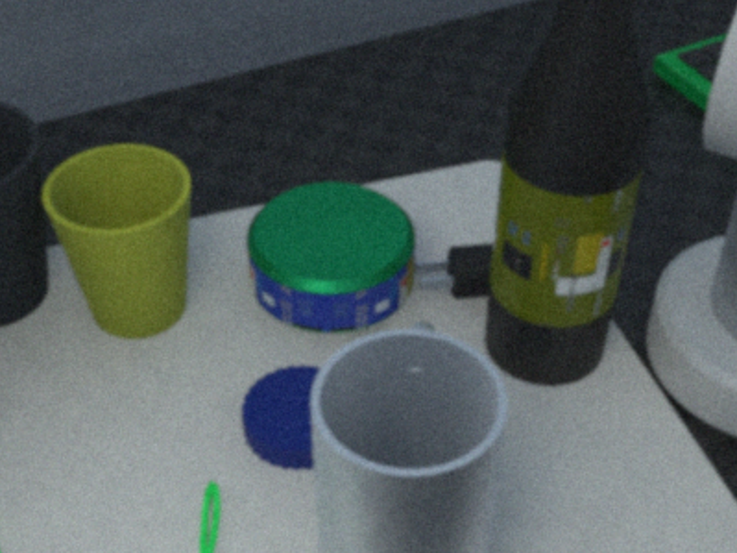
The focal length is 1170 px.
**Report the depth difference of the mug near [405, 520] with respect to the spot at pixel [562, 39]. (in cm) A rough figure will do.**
-6

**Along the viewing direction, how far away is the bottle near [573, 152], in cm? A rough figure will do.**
47

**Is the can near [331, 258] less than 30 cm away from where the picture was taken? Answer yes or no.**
no

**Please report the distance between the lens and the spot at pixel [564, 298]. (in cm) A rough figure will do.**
52

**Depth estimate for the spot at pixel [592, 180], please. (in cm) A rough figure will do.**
48

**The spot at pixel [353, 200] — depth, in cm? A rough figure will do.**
61

